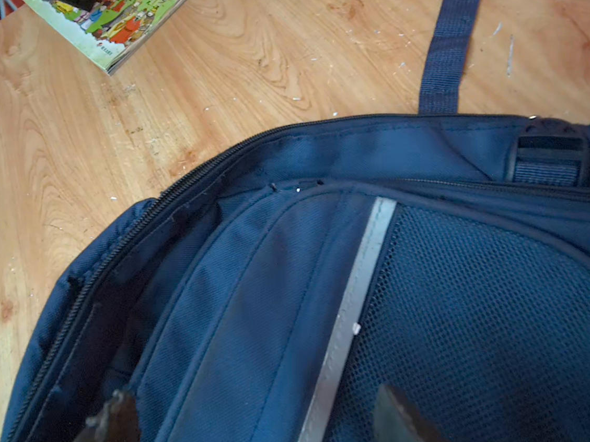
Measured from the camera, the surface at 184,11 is 328 mm away.
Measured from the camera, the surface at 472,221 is 170 mm away.
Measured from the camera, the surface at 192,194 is 178 mm away.
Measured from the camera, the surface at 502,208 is 178 mm away.
